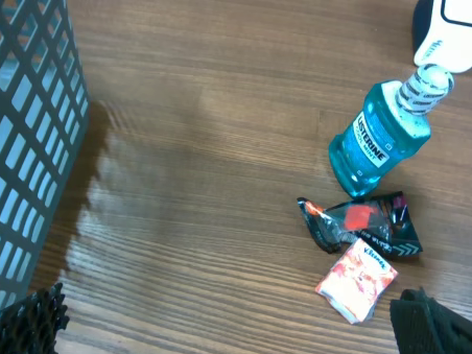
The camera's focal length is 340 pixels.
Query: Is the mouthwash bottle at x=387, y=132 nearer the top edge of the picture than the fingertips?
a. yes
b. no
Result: a
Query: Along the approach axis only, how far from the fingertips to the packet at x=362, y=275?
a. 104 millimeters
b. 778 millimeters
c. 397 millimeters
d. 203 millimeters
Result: d
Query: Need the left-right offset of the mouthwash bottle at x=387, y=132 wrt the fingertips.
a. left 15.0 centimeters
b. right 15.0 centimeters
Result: b
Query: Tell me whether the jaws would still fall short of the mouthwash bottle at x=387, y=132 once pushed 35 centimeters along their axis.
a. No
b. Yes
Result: a
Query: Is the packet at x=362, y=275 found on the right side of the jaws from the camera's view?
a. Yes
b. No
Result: a
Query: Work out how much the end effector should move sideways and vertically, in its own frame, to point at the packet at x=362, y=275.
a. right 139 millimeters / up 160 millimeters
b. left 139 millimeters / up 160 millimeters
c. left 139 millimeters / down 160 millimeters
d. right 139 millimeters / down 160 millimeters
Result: d
